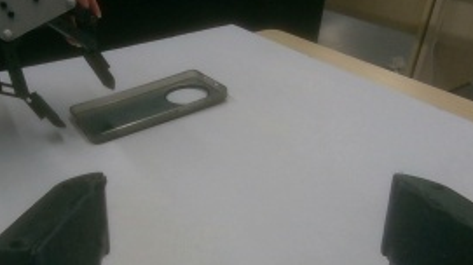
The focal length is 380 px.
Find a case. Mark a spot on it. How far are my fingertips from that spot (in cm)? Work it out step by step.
Where the fingertips would meet: at (242, 192), depth ≈ 11.2 cm
Case: at (149, 105), depth ≈ 42.2 cm
Forward = object depth - fingertip depth = 42.2 - 11.2 = 31.0 cm
Right of the fingertips ≈ -7.9 cm
Down from the fingertips ≈ -7.8 cm
Distance = sqrt(forward^2 + right^2 + down^2) = sqrt(31.0^2 + (-7.9)^2 + (-7.8)^2) = 32.9 cm
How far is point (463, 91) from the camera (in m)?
1.918
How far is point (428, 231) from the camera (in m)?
0.083
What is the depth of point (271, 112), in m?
0.413
